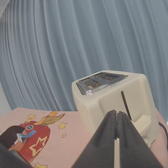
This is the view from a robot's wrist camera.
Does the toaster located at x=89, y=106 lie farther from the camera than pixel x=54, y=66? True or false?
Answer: false
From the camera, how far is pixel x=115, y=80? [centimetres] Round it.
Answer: around 17 centimetres
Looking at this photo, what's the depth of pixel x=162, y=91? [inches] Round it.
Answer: around 26 inches
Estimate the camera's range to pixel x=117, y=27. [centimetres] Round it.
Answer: around 63 centimetres
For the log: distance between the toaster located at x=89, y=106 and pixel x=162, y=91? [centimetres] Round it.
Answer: around 89 centimetres
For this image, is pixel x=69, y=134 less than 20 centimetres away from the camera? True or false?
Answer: false
